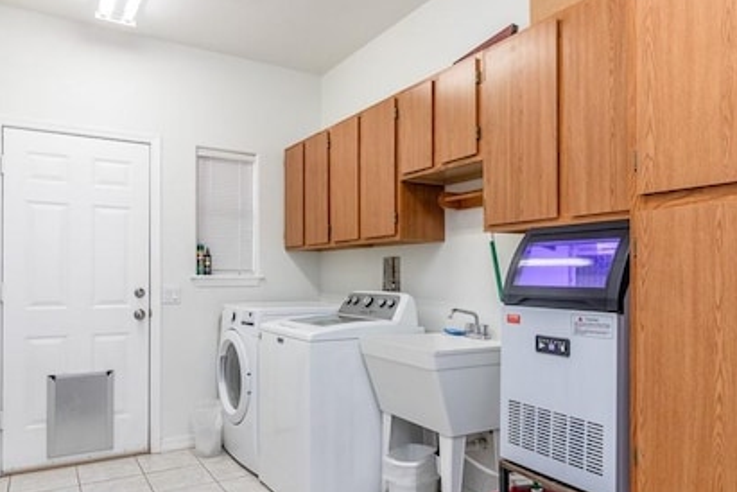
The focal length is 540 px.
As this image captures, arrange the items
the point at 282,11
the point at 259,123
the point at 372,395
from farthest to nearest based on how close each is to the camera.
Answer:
the point at 259,123
the point at 282,11
the point at 372,395

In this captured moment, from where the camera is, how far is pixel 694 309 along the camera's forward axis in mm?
1357

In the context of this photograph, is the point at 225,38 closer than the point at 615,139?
No

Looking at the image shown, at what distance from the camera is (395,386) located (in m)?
2.67

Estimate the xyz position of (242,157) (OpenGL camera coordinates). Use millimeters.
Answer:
(-1023, 716, -4420)

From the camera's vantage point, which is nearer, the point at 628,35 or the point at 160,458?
the point at 628,35

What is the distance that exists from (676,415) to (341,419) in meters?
1.79

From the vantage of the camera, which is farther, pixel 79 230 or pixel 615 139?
pixel 79 230

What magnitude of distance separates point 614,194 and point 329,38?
2814 mm

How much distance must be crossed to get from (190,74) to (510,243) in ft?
9.29

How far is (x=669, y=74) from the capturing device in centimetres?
144

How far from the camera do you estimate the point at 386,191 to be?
3150 millimetres

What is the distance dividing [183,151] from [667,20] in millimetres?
3463

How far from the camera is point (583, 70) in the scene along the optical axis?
1936 mm

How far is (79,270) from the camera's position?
12.1ft

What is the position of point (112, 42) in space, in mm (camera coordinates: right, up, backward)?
(-1824, 1441, -3886)

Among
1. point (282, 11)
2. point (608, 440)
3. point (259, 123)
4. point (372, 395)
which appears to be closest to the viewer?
point (608, 440)

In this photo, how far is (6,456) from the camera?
342 cm

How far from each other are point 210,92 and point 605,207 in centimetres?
333

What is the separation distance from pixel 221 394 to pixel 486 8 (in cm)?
305

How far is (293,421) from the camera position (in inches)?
113

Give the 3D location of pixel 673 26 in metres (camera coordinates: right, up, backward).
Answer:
(0.80, 0.57, -1.44)

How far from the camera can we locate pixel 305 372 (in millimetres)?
2777
